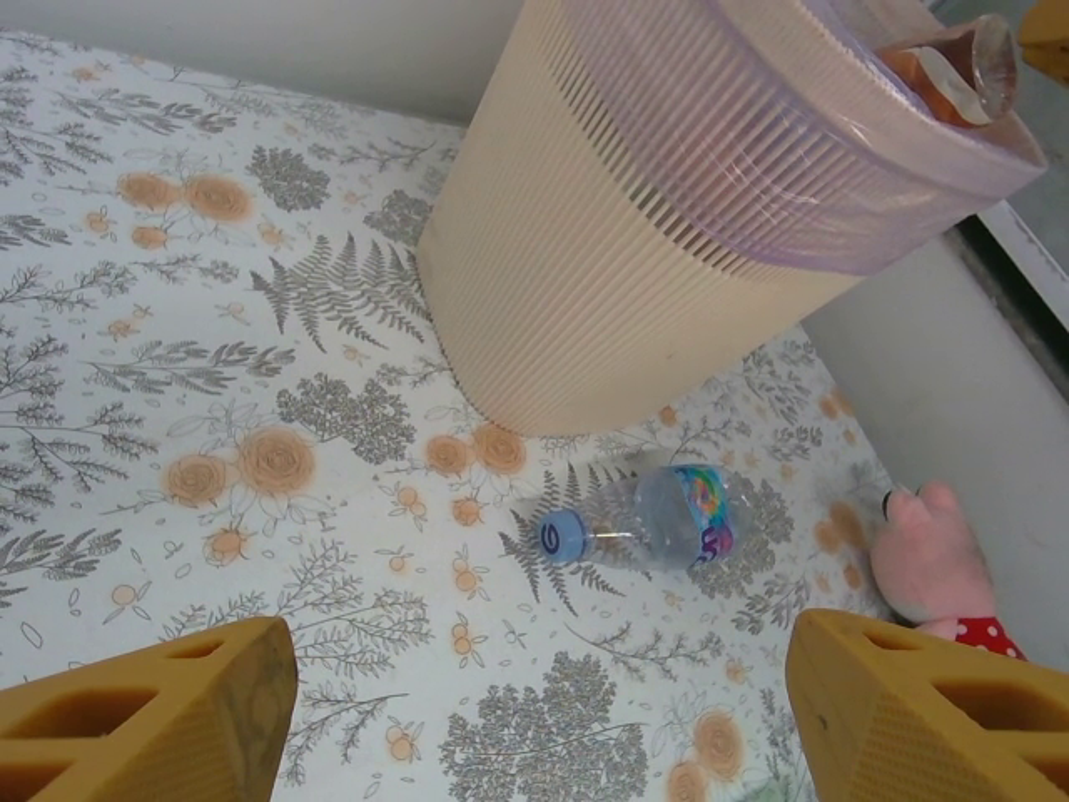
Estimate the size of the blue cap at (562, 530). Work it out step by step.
Actual size: about 3.1 cm
Endpoints: (562, 510), (562, 562)
Size in pixels = 562 - 510 = 52 px
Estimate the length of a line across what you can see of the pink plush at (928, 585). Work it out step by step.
Actual size: about 7.9 cm
Endpoints: (889, 601), (984, 564)
Size in pixels = sqrt((984 - 889)^2 + (601 - 564)^2) = 102 px
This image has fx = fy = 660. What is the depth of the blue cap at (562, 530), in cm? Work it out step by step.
Depth = focal length * actual size / size in pixels = 660 * 3.1 / 52 = 39.3 cm
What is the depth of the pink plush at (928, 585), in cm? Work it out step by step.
Depth = focal length * actual size / size in pixels = 660 * 7.9 / 102 = 51.1 cm
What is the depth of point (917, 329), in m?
0.79
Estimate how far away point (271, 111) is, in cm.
50.3
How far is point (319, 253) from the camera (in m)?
0.46
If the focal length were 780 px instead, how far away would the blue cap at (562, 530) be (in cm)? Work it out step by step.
Depth = focal length * actual size / size in pixels = 780 * 3.1 / 52 = 46.5 cm
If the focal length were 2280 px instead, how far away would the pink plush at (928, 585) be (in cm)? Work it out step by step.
Depth = focal length * actual size / size in pixels = 2280 * 7.9 / 102 = 176.6 cm
